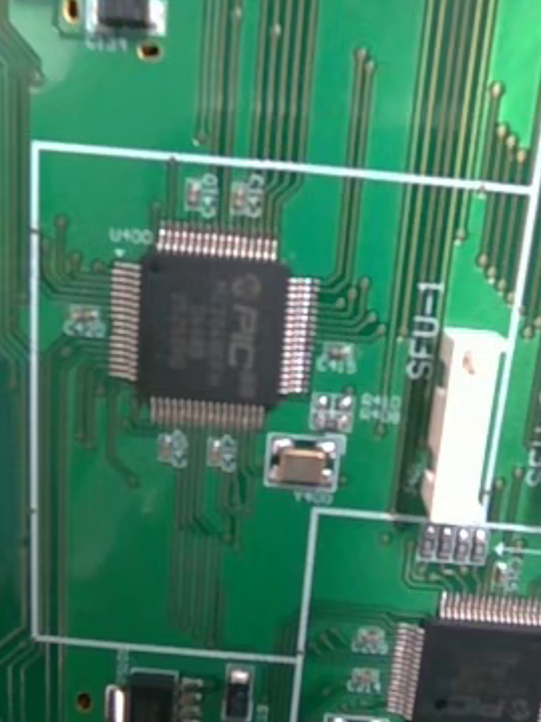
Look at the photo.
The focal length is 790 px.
**Question:** What's the range from the camera to the spot at [83, 7] (mm)? Leave out the unit.
**Answer:** 52

**Question:** Does the spot at [346, 620] fall at a range of less than 100 millimeters from the camera?
**Answer:** Yep.

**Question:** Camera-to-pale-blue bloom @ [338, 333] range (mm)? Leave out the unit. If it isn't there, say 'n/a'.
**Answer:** n/a

